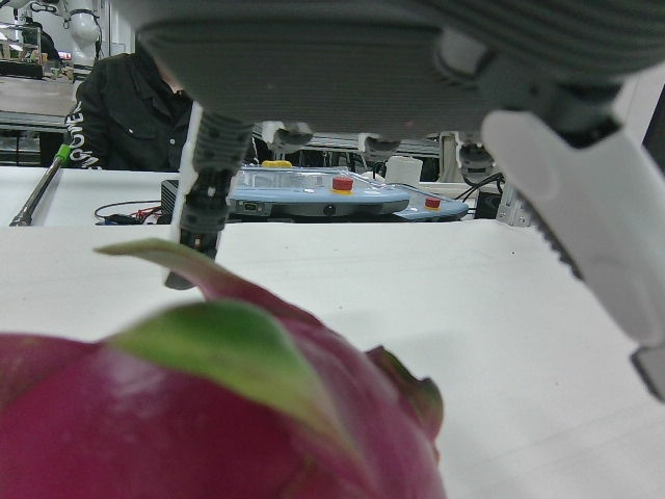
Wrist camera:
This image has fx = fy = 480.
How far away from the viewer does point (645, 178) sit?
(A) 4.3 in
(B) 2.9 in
(B)
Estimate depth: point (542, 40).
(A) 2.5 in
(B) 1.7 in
(A)
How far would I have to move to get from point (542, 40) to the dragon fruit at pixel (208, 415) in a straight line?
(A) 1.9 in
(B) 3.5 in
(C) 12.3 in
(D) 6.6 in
(B)
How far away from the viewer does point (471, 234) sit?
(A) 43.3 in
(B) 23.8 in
(B)
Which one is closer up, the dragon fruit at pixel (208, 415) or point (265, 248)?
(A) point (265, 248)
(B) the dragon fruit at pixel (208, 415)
(B)
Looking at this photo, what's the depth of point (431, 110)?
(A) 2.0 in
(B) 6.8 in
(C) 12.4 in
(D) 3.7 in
(D)
